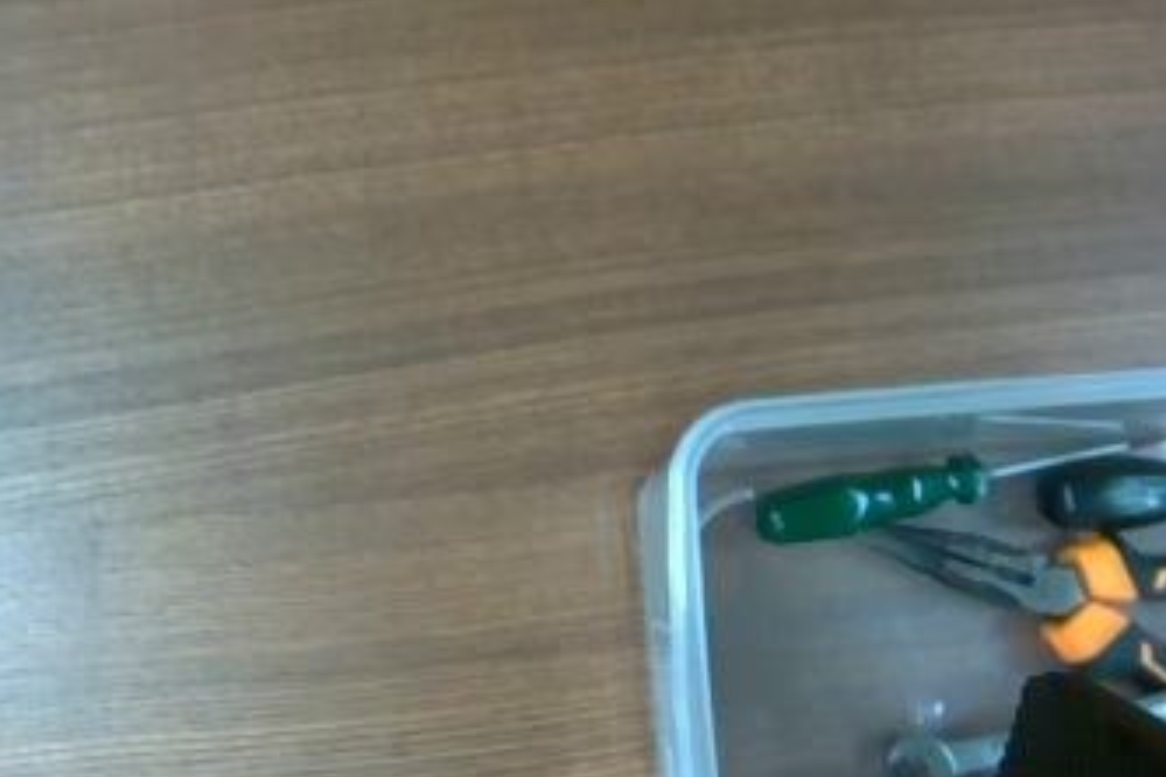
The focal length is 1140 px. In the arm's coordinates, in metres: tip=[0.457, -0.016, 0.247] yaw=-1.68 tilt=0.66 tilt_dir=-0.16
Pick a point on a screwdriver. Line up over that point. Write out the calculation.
Screwdriver: pixel (1111, 495)
Spot straight below the gripper: (438, 609)
Offset right in the image ≈ 0.203 m
Offset up in the image ≈ 0.035 m
Image right, in the arm's axes = (cos(yaw), sin(yaw)) = (cos(-1.68), sin(-1.68)) = (-0.109, -0.994)
Image up, in the arm's axes = (-sin(yaw), cos(yaw)) = (0.994, -0.109)
Move = offset right · image right + offset up · image up = 0.203 · (-0.109, -0.994) + 0.035 · (0.994, -0.109) = (0.013, -0.206) m
New position = tip + move = (0.457, -0.016) + (0.013, -0.206) = (0.470, -0.222) m
Distance to move = √(0.013² + (-0.206)²) = 0.206 m
Already lined up (within 0.02 m)? 0.206 ≥ 0.02, so no
